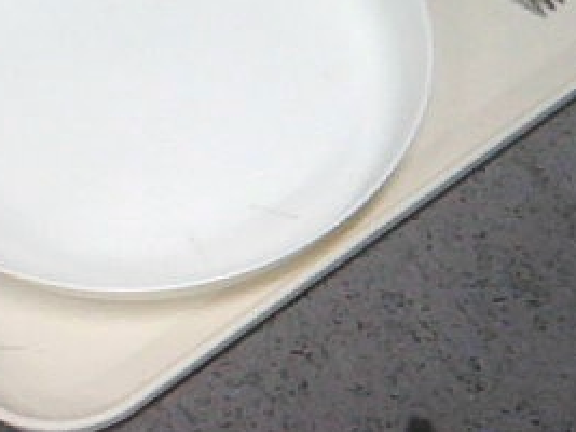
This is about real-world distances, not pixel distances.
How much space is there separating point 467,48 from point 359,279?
0.319 ft

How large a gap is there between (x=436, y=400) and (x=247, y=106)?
0.374 ft

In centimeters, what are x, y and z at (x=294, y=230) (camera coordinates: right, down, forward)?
(0.2, 0.4, 31.5)

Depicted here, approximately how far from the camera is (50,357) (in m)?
0.295

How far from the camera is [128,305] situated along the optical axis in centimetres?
30.5

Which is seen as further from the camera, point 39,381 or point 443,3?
point 443,3

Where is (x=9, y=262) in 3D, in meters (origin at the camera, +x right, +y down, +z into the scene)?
(-0.081, 0.013, 0.304)

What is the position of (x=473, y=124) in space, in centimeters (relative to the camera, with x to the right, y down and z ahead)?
(5.9, -2.9, 34.5)

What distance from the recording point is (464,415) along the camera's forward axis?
0.954ft

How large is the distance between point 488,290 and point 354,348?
0.145 ft

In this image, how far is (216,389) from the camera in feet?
0.958

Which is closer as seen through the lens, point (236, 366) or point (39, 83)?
point (236, 366)

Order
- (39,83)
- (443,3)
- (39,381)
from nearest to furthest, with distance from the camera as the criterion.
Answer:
(39,381) < (39,83) < (443,3)

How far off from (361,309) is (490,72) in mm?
100

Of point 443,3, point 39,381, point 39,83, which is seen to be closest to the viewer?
point 39,381

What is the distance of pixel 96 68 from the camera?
1.151 ft

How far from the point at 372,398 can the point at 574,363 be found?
5.8 cm

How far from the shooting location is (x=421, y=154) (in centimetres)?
33.7

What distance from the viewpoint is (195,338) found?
0.299 m

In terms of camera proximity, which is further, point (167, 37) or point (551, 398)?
point (167, 37)

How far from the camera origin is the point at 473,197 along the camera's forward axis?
331 mm

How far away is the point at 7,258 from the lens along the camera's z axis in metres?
0.306

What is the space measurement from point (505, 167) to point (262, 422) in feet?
0.377
